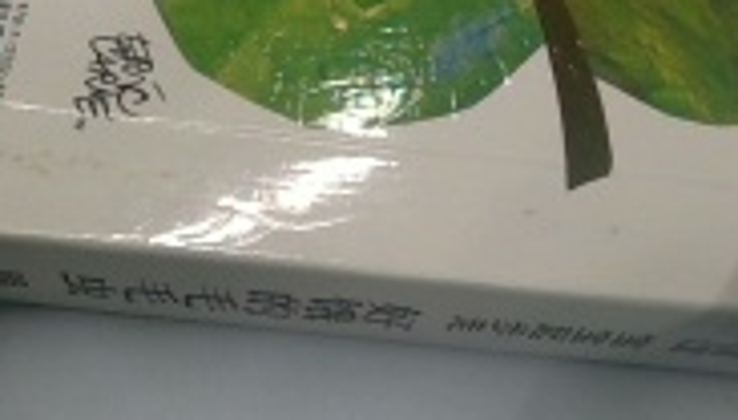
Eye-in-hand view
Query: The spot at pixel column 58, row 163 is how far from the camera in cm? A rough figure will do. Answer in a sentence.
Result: It's about 8 centimeters away.
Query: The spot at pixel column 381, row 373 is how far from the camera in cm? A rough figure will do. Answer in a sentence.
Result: It's about 10 centimeters away.
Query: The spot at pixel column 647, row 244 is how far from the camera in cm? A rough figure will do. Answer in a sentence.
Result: It's about 9 centimeters away.
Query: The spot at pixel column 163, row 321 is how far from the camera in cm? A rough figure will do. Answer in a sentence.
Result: It's about 10 centimeters away.
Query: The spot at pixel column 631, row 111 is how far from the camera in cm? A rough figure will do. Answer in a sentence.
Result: It's about 10 centimeters away.
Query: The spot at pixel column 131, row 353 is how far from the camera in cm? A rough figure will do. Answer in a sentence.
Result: It's about 10 centimeters away.
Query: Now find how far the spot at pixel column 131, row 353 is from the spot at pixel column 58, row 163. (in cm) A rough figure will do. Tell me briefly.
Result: Roughly 3 centimeters in a straight line.
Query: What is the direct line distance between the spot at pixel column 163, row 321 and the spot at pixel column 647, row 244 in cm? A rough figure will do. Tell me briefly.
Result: ~5 centimeters
